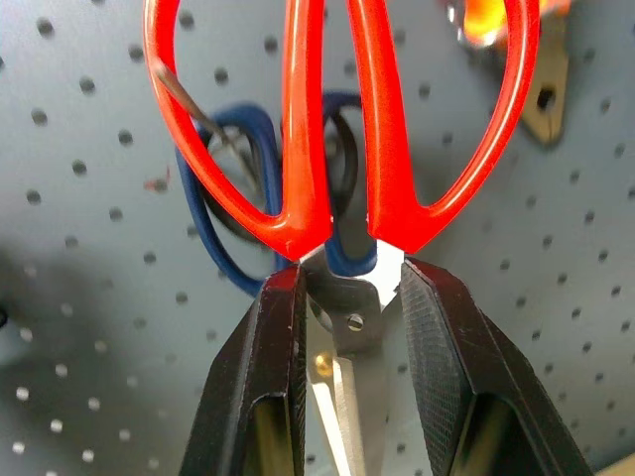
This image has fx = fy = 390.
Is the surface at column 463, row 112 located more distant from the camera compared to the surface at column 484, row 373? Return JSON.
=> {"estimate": true}
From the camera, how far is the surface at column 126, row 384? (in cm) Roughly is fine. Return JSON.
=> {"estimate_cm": 21}
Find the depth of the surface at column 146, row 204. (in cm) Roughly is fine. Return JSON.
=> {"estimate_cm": 18}
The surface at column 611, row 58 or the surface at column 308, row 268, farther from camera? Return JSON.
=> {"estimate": "surface at column 611, row 58"}
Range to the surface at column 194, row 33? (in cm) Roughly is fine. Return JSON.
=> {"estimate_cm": 17}
